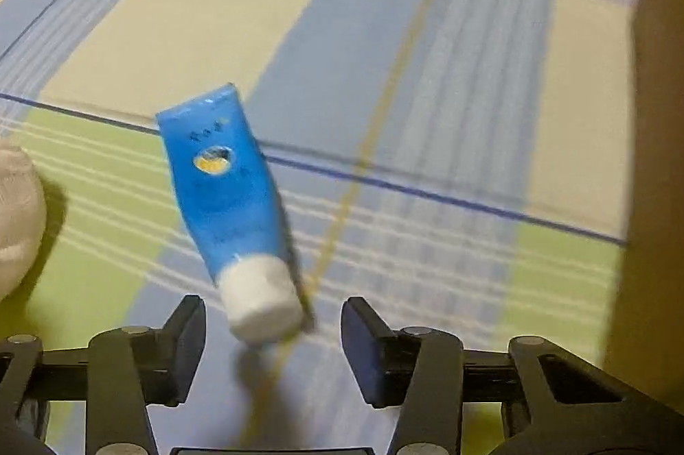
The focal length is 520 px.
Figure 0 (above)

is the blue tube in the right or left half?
Left.
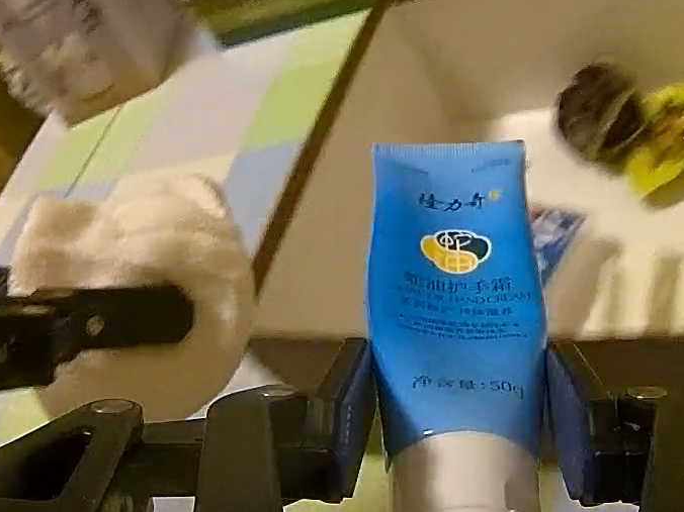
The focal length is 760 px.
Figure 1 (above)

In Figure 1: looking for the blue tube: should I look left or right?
Right.
